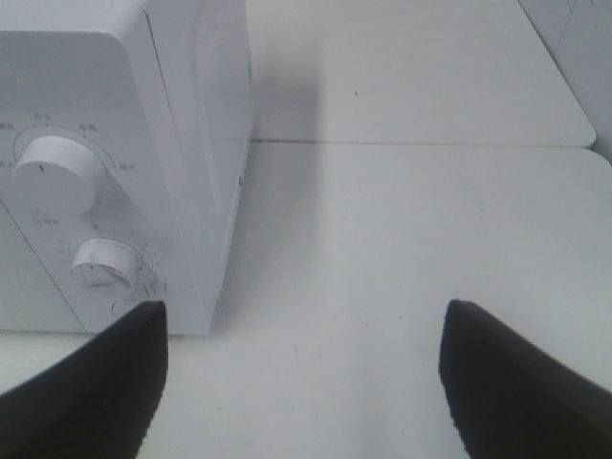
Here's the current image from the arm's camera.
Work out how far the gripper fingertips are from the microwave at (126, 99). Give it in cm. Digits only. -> 14.5
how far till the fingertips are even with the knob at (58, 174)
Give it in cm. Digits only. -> 11.4
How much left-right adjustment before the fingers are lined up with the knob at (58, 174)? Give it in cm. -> 11.1 to the left
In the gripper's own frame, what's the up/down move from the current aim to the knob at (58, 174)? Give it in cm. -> 0.9 up
